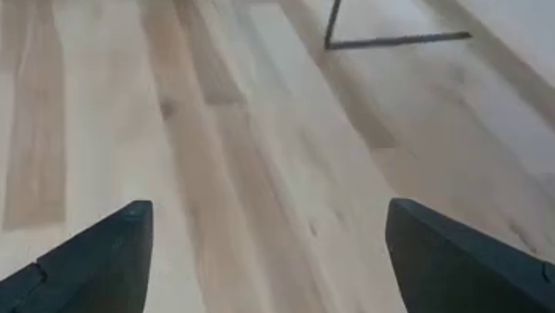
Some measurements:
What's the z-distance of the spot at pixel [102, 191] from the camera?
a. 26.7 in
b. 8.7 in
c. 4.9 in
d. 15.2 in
d
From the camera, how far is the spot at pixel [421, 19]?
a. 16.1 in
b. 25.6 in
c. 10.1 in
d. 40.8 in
b
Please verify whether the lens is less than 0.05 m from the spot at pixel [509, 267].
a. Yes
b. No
b
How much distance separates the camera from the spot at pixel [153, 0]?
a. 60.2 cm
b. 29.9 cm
a
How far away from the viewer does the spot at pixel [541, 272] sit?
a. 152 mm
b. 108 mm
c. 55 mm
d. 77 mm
d
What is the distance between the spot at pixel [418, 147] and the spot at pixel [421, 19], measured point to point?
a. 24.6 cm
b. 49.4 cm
a
